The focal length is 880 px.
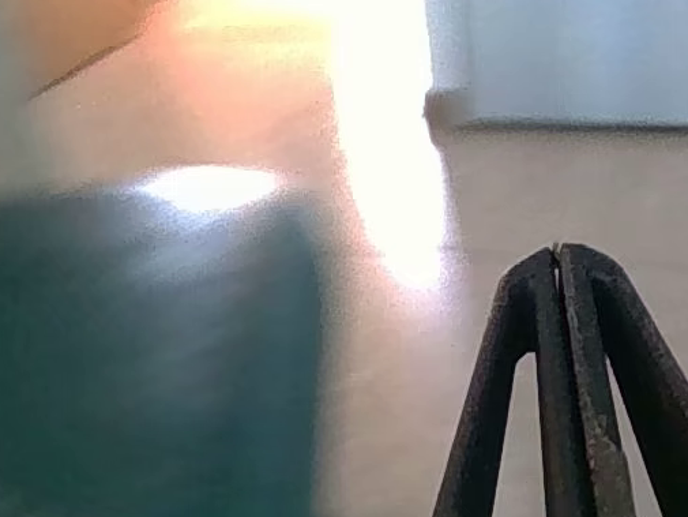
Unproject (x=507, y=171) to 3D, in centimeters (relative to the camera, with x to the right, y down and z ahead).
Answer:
(34.4, -18.0, 178.3)

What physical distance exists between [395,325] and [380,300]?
0.074 m

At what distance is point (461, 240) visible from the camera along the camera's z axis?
1.564 meters

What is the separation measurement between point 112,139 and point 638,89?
124.2cm

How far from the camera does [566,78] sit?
1.844m

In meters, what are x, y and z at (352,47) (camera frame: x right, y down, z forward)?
(0.036, -0.582, 2.466)

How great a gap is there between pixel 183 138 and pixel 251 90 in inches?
10.67

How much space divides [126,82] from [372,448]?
1704mm

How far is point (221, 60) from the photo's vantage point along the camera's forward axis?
8.420ft

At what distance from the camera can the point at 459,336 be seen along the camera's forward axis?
1323mm

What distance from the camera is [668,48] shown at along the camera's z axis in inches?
67.47

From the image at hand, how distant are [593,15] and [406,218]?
1.901 feet

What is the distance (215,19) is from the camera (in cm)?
286.6

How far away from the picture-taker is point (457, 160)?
1.850 meters

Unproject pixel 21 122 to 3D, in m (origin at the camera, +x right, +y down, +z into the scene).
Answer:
(-0.290, -0.124, 0.868)

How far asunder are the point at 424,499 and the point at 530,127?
3.629 feet

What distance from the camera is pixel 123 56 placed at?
2774mm

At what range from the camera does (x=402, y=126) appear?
79.55 inches
